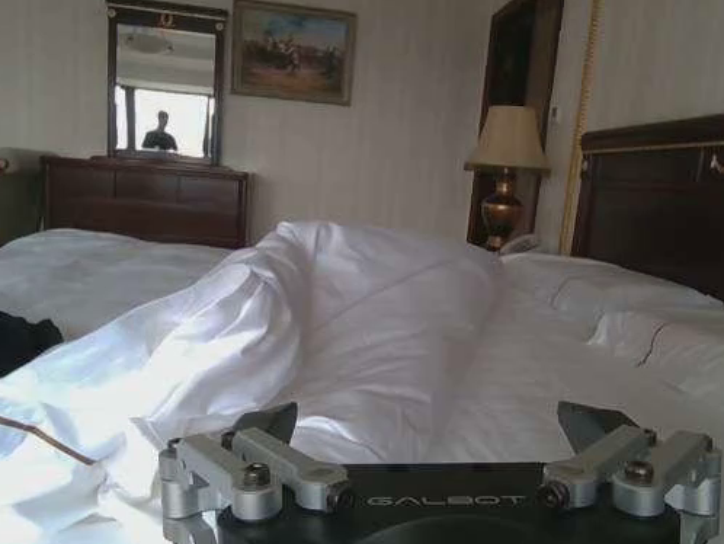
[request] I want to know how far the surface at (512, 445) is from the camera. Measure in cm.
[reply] 76.7
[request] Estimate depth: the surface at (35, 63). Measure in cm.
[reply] 376.5
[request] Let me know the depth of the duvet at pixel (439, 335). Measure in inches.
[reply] 36.5
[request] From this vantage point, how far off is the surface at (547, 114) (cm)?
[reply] 295.7
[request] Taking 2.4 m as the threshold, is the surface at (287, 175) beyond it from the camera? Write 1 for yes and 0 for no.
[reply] 1
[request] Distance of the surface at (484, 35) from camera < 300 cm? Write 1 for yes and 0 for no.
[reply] 0
